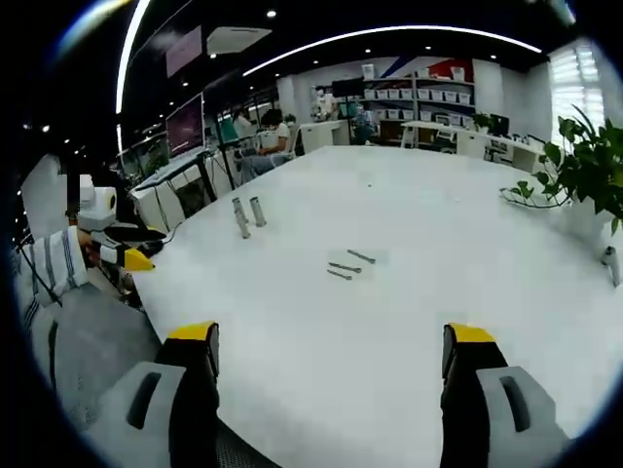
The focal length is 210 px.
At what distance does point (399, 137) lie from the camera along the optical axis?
4.424m

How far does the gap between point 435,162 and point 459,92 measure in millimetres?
4541

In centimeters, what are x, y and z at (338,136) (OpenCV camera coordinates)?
(31.2, -191.7, 360.4)

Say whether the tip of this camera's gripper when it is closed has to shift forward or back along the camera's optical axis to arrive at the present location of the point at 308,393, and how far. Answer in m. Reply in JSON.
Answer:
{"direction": "forward", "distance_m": 0.034}

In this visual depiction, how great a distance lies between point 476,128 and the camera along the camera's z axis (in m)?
2.116

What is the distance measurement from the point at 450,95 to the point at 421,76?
2.596 feet

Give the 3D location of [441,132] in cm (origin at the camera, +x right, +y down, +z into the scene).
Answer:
(257.4, -224.4, 347.5)

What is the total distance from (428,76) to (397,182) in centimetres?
487.5

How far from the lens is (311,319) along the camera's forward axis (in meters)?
0.237

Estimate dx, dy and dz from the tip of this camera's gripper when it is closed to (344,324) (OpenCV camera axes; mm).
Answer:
(22, 41, 100)

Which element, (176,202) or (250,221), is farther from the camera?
(176,202)

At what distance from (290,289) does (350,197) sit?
0.307 m

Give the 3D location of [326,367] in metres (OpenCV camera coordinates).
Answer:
(0.005, 0.135, 0.183)

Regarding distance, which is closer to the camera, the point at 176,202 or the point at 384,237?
the point at 384,237

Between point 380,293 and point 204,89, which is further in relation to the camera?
point 204,89

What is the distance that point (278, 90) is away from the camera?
15.666 feet

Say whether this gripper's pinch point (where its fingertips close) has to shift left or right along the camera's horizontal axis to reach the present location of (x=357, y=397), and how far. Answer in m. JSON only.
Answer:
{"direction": "right", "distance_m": 0.030}

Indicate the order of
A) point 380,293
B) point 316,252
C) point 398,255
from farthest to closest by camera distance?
1. point 316,252
2. point 398,255
3. point 380,293

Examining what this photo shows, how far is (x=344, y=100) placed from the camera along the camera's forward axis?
359.9 centimetres

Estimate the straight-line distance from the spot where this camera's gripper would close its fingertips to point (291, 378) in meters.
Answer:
0.105

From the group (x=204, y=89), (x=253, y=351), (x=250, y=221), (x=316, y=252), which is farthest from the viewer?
(x=204, y=89)

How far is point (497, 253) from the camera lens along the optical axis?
264 millimetres

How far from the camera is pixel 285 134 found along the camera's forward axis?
216.4 cm

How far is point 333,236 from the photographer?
1.232ft

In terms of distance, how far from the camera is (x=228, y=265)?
13.55 inches

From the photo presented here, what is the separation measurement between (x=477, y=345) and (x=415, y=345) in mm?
145

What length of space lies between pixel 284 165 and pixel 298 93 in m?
5.503
